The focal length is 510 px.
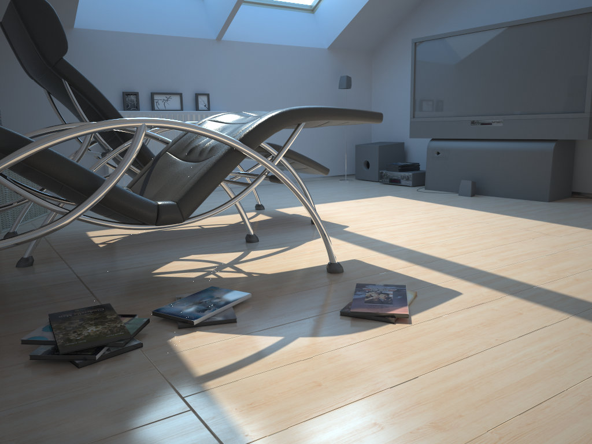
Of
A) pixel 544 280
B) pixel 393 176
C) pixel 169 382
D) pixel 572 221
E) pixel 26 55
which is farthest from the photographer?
pixel 393 176

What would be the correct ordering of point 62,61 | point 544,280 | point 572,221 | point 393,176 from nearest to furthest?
point 544,280
point 62,61
point 572,221
point 393,176

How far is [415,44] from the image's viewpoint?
4951 millimetres

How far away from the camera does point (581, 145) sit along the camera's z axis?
428 cm

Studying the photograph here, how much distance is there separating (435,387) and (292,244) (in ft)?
5.26

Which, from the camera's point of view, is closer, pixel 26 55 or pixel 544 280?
pixel 544 280

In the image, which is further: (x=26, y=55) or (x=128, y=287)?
(x=26, y=55)

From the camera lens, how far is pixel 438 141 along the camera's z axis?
4.89m

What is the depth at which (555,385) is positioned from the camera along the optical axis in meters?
1.25

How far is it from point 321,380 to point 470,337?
0.53 meters

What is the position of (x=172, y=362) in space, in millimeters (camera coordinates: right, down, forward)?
(-339, 387, 1409)

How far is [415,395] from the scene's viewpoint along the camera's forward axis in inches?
47.8

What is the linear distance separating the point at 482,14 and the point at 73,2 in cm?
367

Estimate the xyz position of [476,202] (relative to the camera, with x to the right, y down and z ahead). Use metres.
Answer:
(1.46, -0.16, 4.14)

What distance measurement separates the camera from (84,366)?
1397mm

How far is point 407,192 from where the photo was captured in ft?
15.9

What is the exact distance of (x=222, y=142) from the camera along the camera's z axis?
187 cm

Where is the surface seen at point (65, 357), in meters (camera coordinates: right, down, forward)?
(-0.63, 0.37, 1.40)

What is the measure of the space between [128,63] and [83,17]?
1.68 feet

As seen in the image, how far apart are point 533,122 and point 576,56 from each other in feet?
1.84

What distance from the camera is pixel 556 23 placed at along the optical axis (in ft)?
12.9

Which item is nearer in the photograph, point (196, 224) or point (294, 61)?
point (196, 224)

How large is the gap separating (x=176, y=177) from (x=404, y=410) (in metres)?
1.39
